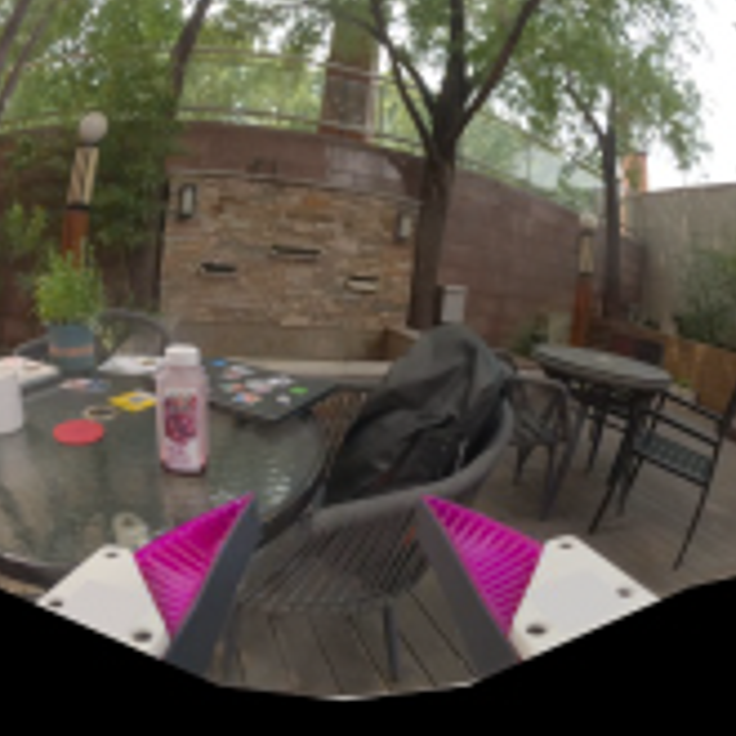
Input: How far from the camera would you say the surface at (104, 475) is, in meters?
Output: 0.372
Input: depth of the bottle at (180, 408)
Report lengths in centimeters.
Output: 41.8
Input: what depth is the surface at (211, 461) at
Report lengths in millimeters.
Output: 467
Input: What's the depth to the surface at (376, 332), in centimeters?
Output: 400.7
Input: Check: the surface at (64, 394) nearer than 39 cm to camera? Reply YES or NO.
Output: NO
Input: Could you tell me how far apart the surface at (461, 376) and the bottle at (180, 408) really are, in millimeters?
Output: 477
